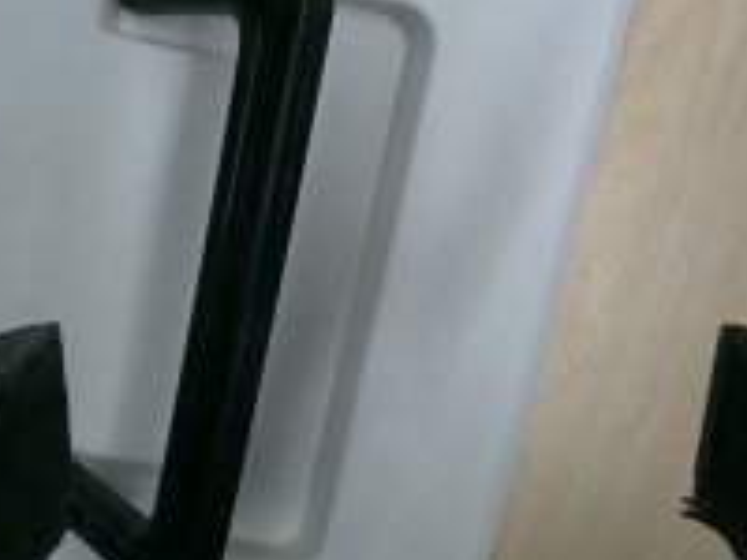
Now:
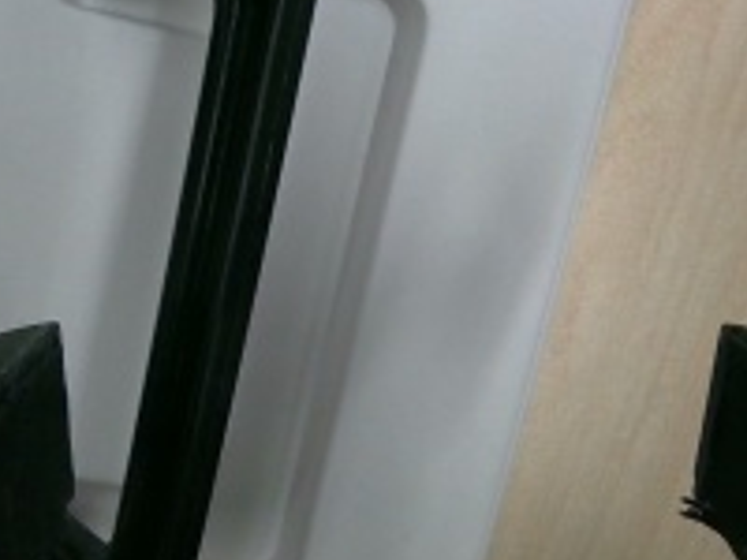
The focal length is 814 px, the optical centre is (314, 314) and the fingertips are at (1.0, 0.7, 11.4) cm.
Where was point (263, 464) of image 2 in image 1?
[288, 447]
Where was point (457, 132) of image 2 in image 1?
[465, 139]
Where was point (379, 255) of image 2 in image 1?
[393, 254]
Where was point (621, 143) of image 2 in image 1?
[622, 146]
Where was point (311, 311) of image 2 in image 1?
[333, 305]
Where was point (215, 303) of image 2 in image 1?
[243, 301]
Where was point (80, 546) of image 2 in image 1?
[124, 520]
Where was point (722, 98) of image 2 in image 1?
[720, 102]
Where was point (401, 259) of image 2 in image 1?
[414, 257]
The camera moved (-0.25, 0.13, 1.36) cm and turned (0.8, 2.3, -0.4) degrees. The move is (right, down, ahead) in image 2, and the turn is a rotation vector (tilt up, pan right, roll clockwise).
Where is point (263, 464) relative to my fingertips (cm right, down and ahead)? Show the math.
Same point in image 1: (288, 447)
Lens distortion: small
Corrected for the turn = (288, 447) rotated by (-0.8, -2.3, 0.4) degrees = (254, 459)
Disparity in x = 254 − 263 = -9 px, too small to triangulate
Estimated depth ≈ 15.2 cm
Right of the camera = (x − centre x) × depth / focal length = (263 − 314) × 15.2 / 814 = -1.0 cm
Down from the camera = (y − centre y) × depth / focal length = (464 − 314) × 15.2 / 814 = 2.8 cm
Offset = (right, down, depth) − fingertips = (-1.0, 2.8, 15.2) − (1.0, 0.7, 11.4) = (-2.0, 2.1, 3.8) cm
Between the fingers? no
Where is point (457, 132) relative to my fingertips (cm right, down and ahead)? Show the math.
Same point in image 1: (465, 139)
Lens distortion: small
Corrected for the turn = (465, 139) rotated by (-0.8, -2.3, 0.4) degrees = (432, 153)
Disparity in x = 432 − 457 = -25 px
Pixels from centre = 432 − 314 = 118 px
Depth = (focal length × move right − pixels from centre × move ahead) / disparity = (814 × (-0.25) − 118 × 1.36) / (-25) = (-203.5 − 160.48) / (-25) = -363.98 / (-25) = 14.6 cm
Right of the camera = (x − centre x) × depth / focal length = (457 − 314) × 14.6 / 814 = 2.6 cm
Down from the camera = (y − centre y) × depth / focal length = (132 − 314) × 14.6 / 814 = -3.3 cm
Offset = (right, down, depth) − fingertips = (2.6, -3.3, 14.6) − (1.0, 0.7, 11.4) = (1.6, -4.0, 3.2) cm
Between the fingers? no
